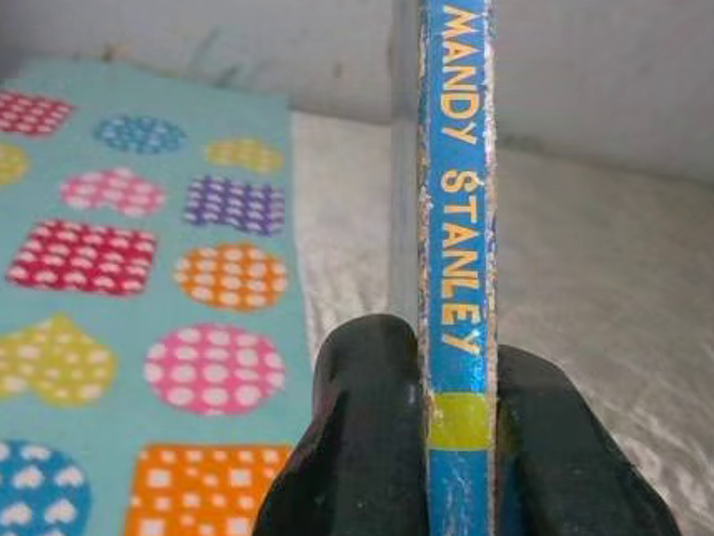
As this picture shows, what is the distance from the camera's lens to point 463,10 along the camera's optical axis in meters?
0.077

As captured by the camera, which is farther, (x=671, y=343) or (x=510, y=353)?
(x=671, y=343)

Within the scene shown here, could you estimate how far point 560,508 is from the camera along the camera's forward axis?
5.8 cm

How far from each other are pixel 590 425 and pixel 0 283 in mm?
708

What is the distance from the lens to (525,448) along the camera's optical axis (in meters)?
0.065

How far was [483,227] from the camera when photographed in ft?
0.233

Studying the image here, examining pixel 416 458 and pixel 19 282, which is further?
pixel 19 282

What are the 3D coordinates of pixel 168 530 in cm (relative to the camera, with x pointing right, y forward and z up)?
(-13.4, 47.9, -18.7)

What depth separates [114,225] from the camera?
801 millimetres

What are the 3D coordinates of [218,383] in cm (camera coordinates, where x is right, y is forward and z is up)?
(-12.4, 61.6, -10.5)

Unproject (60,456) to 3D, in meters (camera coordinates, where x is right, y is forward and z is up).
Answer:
(-0.223, 0.516, -0.143)

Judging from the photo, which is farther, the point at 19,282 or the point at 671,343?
the point at 671,343

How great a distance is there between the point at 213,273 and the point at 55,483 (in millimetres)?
313

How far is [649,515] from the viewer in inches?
2.35

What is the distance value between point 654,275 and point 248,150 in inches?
25.39

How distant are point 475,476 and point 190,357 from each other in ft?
1.973

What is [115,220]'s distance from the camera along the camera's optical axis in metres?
0.812

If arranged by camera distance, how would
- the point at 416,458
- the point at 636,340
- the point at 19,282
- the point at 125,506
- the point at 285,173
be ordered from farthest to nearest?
the point at 285,173 → the point at 636,340 → the point at 19,282 → the point at 125,506 → the point at 416,458

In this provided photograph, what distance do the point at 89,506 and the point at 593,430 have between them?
49.2cm

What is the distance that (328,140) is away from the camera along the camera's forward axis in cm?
117.8

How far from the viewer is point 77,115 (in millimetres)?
1012

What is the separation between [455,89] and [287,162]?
992mm

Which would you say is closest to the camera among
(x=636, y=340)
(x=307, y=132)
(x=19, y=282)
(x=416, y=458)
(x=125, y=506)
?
(x=416, y=458)
